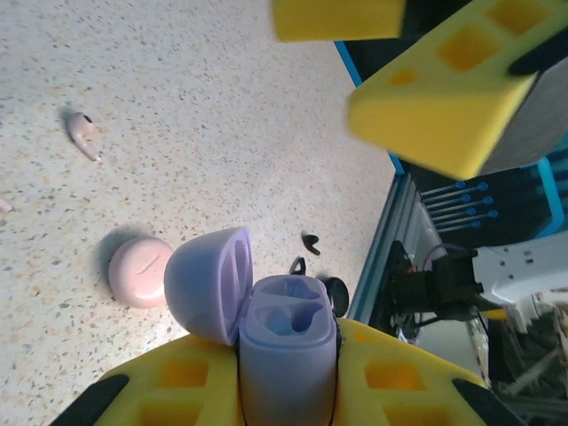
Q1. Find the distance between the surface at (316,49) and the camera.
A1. 543mm

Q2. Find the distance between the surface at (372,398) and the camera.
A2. 56mm

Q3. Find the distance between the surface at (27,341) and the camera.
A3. 189mm

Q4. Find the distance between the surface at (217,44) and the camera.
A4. 366mm

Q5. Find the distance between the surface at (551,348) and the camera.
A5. 3376mm

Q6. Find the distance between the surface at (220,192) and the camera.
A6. 324mm

